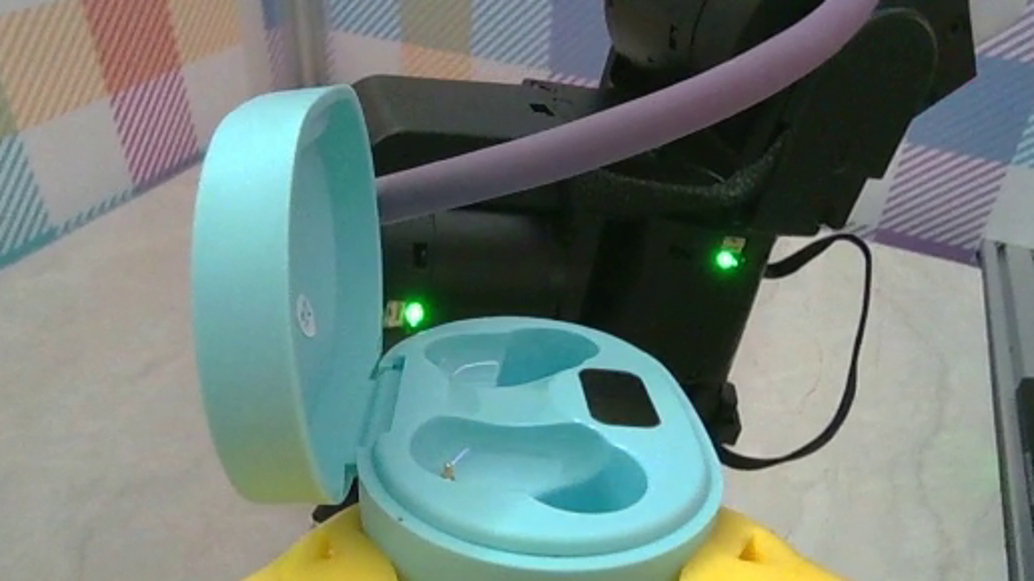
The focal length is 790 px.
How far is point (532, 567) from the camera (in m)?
0.07
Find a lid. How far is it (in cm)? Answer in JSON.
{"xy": [281, 293], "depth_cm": 6.7}
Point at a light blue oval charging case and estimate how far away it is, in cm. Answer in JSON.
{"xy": [548, 483], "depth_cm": 8.2}
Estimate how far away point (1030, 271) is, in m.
0.68
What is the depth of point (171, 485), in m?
0.43
